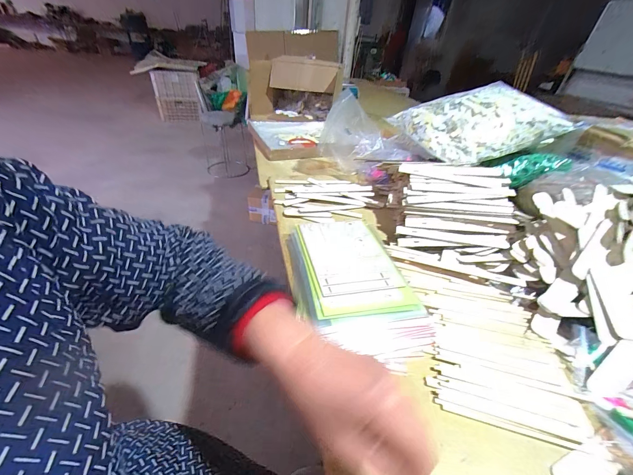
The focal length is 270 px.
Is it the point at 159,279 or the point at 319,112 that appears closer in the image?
the point at 159,279

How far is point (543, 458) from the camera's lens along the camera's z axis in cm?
27.6

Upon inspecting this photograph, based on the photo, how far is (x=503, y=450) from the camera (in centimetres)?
27.8

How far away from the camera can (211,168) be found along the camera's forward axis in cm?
222.2

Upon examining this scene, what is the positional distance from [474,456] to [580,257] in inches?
13.25

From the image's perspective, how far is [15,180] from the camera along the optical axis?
0.18 m

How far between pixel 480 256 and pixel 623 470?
28.9 cm

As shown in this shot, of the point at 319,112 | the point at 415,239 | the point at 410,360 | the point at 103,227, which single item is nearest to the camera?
the point at 103,227

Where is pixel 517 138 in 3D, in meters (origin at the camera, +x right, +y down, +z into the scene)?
(0.471, -0.232, 0.639)

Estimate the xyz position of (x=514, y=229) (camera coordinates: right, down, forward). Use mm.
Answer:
(361, -14, 499)

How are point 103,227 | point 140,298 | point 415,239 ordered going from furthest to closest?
point 415,239 > point 140,298 > point 103,227

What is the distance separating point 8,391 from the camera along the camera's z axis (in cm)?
13.8

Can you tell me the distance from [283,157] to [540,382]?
0.77m

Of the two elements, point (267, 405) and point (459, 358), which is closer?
point (459, 358)

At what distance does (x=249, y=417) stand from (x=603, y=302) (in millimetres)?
978

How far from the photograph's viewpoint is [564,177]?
620mm

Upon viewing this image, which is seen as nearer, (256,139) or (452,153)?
(452,153)

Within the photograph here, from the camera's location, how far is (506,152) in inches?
25.79

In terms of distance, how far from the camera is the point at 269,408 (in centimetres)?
93.8

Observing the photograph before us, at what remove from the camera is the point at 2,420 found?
0.13 meters

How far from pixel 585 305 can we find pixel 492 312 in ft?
0.43

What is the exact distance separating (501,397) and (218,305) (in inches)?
13.17

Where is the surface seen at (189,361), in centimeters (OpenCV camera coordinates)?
(-47.7, 46.5, 102.1)
